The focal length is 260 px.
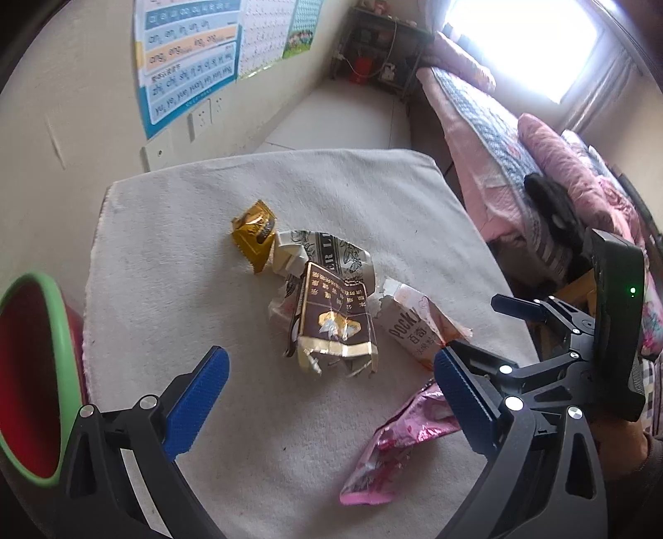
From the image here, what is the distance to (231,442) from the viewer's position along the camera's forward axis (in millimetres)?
162

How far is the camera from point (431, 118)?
1.138m

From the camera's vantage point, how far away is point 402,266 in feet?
0.934

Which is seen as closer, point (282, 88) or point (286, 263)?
point (286, 263)

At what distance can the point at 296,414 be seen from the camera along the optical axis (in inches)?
7.37

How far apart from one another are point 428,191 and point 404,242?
13.4 centimetres

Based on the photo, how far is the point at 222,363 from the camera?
0.103 m

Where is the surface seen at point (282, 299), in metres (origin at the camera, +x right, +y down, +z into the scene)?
(-0.038, 0.016, 0.195)

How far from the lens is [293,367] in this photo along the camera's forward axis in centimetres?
20.6

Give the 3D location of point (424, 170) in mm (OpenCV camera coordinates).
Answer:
(162, -190, 394)

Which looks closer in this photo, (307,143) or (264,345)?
(264,345)

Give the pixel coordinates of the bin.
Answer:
(33, 382)

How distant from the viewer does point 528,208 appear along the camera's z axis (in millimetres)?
379

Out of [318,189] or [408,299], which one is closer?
[408,299]

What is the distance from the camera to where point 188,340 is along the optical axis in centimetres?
19.1

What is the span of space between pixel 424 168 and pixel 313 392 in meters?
0.391

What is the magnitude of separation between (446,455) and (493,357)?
0.146 m

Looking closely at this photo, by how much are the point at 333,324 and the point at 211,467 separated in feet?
0.515
